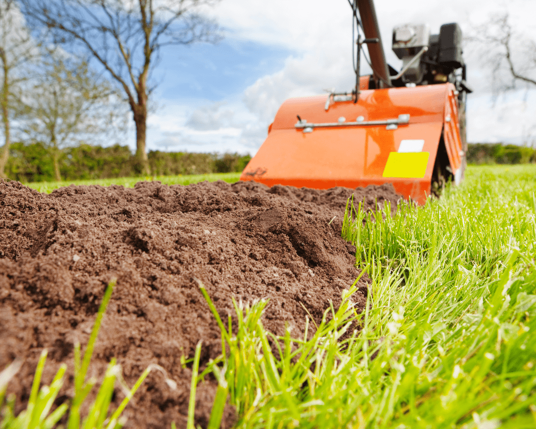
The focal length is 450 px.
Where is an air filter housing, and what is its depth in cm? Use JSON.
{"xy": [450, 46], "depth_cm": 168.1}
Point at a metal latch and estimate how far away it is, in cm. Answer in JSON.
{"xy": [354, 124], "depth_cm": 138.3}
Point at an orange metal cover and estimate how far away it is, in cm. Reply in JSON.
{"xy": [360, 141], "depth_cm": 133.7}
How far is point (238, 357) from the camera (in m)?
0.63
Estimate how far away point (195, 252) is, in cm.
75.8
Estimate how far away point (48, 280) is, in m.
0.68
